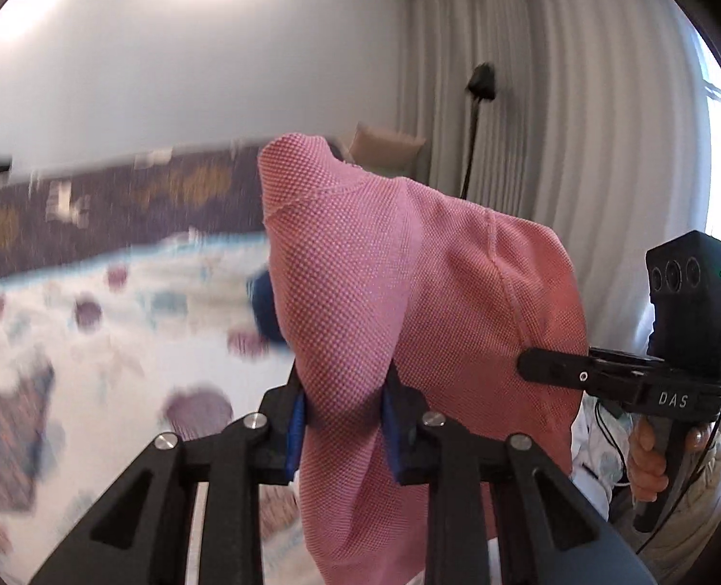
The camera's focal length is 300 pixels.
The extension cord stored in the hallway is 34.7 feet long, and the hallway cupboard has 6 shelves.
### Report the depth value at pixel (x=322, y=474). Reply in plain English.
About 10.6 centimetres from the camera.

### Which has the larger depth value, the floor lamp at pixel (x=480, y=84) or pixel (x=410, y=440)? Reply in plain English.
The floor lamp at pixel (x=480, y=84) is the farther one.

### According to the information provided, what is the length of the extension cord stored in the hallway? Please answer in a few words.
34.7 feet

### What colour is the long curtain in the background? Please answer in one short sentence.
The curtain is grey.

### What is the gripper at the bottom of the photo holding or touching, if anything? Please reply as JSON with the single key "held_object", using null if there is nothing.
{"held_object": "pink textured cloth"}

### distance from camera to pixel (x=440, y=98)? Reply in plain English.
That's 127.5 centimetres.

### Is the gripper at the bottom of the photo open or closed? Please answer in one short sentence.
The gripper is partly open, with a gap between its two fingers.

